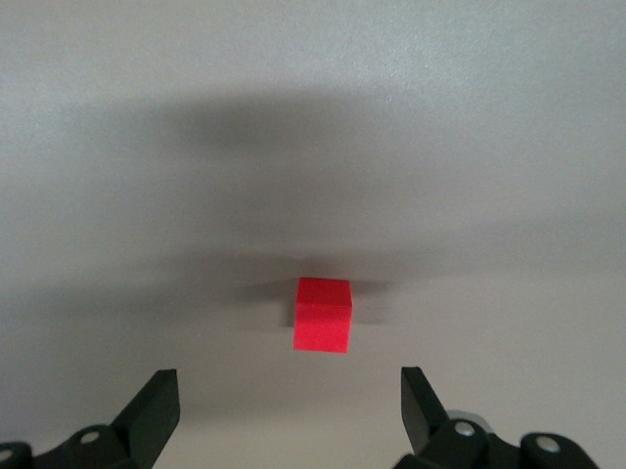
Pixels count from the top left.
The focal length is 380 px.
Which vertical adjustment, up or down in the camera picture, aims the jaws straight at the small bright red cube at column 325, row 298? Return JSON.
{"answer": "up"}
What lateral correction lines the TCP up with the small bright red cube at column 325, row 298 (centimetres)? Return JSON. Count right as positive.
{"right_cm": 1.8}
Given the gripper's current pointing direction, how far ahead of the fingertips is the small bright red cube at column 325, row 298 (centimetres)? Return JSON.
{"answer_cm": 7.8}
